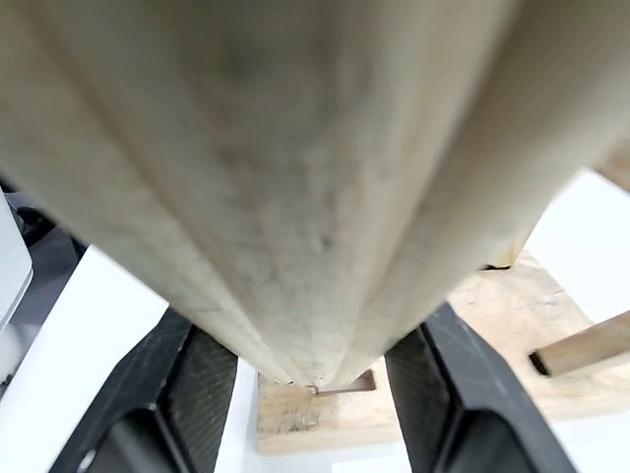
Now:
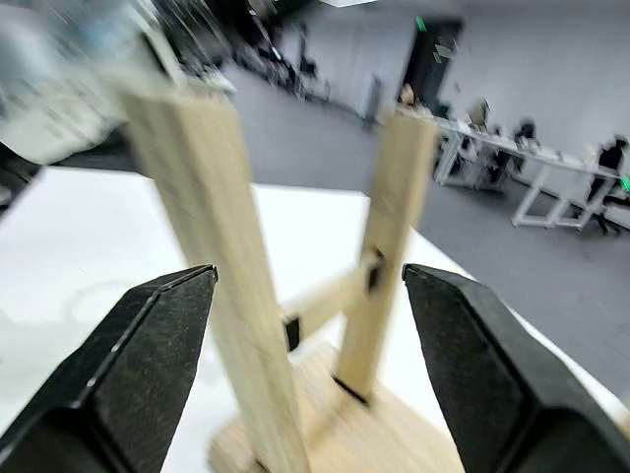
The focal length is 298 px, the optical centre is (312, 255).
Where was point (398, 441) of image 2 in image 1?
[521, 280]
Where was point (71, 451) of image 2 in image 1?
on the gripper
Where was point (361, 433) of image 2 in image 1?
[481, 271]
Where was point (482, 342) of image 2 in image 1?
on the gripper
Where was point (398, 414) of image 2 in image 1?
[521, 262]
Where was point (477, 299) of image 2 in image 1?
on the gripper
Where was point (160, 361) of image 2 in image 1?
on the gripper
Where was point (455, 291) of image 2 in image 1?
on the gripper
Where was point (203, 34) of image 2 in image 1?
out of view
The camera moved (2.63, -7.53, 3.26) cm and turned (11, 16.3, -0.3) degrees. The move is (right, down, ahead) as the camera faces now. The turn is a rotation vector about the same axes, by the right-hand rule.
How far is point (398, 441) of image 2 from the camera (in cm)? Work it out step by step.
Match in image 1: (521, 280)
Lens distortion: small
With the camera's turn undone = (521, 280) rotated by (-11, -16.3, 0.3) degrees = (417, 333)
Disparity in y = 333 - 441 = -108 px
Pixels from centre = 333 - 255 = 78 px
Depth = (focal length * move down - pixels from centre * move ahead) / disparity = (298 * (-7.53) - 78 * 3.26) / (-108) = (-2243.94 - 254.28) / (-108) = -2498.22 / (-108) = 23.1 cm
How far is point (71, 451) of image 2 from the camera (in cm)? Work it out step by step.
Match in image 1: it moves with the camera, so can't triangulate
Estimated depth: about 4.9 cm
